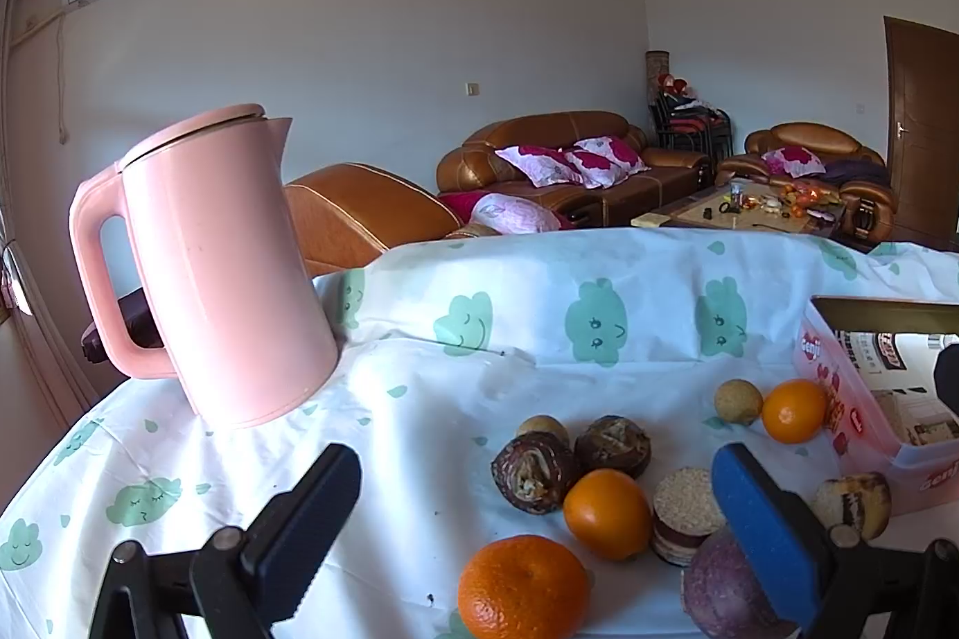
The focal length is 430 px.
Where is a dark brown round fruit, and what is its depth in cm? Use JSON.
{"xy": [537, 470], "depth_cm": 17.6}
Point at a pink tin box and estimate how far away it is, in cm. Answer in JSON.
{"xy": [872, 354], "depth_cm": 24.5}
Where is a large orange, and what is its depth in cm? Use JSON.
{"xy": [795, 407], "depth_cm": 19.0}
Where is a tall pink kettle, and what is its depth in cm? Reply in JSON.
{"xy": [198, 195], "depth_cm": 19.2}
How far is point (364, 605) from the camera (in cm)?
13.9
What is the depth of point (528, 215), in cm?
133.2
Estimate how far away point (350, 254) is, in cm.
111.0
